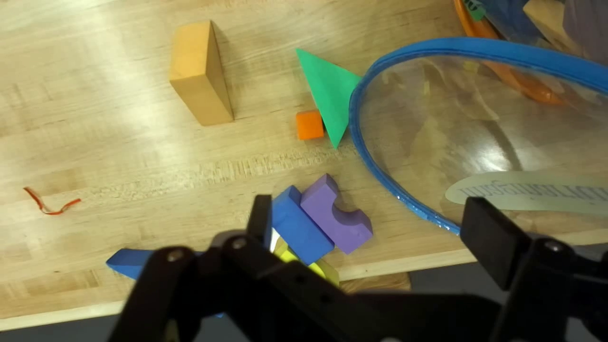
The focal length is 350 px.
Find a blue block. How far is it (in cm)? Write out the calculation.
Location: (304, 230)
Opposite edges: (277, 196), (318, 259)
Size in pixels = √((318 - 277)² + (259 - 196)²) = 75 px
Real size ≈ 8.1 cm
Depth = focal length × real size / size in pixels = 350 × 8.1 / 75 = 37.8 cm
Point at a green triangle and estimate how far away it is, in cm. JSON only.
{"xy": [330, 93], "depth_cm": 32.7}
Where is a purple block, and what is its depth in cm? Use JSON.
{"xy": [332, 220], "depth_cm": 36.0}
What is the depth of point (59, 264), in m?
0.454
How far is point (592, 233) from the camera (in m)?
0.388
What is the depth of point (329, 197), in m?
0.355
